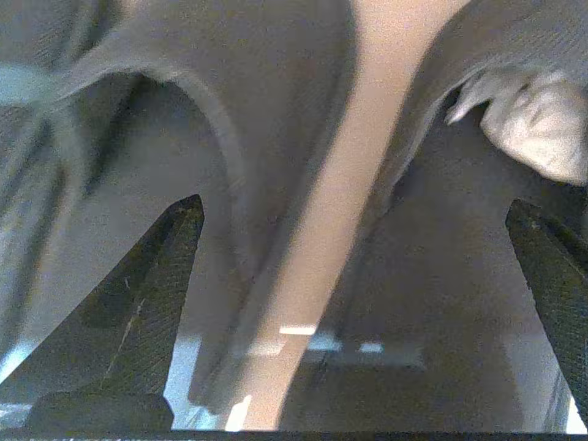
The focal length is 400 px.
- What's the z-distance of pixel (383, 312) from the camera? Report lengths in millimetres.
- Maybe 166 mm.
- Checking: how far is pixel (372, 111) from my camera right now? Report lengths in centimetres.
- Roughly 21.1 cm from the viewpoint.
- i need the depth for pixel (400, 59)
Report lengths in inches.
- The camera is 8.7 in from pixel (400, 59).
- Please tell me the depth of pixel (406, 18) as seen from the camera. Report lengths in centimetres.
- I'd say 23.2 cm.
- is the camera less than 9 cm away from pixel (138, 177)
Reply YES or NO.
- NO
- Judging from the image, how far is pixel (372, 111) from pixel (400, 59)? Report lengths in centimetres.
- roughly 4.0 cm
